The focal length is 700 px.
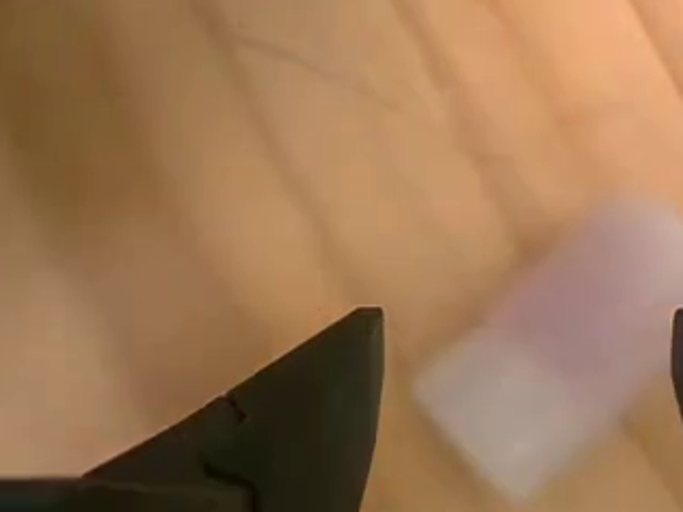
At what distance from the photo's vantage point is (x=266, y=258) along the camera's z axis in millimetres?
154

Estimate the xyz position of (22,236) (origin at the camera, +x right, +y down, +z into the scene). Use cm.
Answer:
(-6.3, -0.4, 15.5)

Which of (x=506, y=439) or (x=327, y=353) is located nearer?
(x=327, y=353)

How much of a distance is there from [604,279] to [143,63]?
112 mm

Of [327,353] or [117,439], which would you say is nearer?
[327,353]

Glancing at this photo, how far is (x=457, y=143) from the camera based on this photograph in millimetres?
157

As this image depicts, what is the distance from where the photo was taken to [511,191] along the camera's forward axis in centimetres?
15.6

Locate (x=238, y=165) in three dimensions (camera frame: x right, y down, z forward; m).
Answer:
(-0.021, -0.020, 0.156)

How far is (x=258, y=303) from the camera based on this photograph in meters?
0.15

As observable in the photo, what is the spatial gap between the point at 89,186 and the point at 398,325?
70 mm

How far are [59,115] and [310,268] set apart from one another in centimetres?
6.0

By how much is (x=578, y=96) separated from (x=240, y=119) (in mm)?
78

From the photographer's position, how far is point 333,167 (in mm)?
156

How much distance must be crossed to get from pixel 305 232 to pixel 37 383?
0.195 ft

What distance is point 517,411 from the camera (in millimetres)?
153

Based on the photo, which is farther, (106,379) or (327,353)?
(106,379)

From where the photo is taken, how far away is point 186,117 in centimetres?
15.7

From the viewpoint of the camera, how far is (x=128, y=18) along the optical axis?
0.16 metres

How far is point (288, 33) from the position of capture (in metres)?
0.16

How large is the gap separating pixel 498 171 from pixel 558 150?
0.02 metres

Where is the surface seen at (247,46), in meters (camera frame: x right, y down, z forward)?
(-0.020, -0.046, 0.158)
